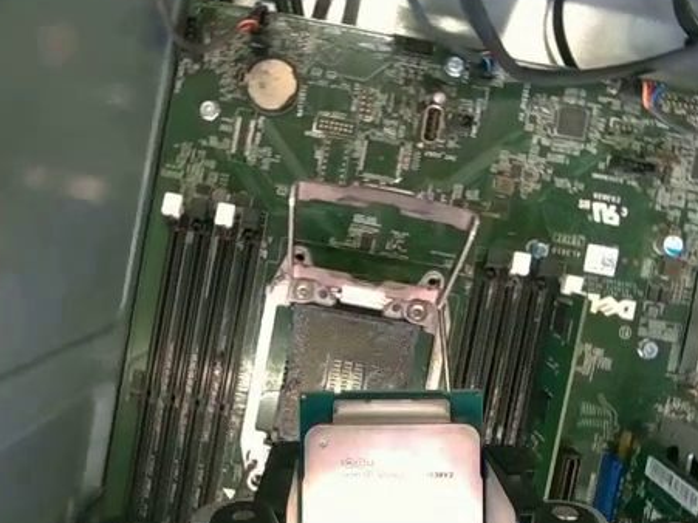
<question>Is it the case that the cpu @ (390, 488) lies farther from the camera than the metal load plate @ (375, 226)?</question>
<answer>no</answer>
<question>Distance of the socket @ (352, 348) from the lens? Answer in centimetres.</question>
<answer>25.3</answer>
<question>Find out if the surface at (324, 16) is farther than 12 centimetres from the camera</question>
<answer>yes</answer>
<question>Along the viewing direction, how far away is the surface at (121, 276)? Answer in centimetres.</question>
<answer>24.1</answer>
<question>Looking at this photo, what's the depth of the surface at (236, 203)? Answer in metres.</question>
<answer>0.252</answer>
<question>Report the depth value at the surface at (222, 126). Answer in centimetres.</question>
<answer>25.0</answer>
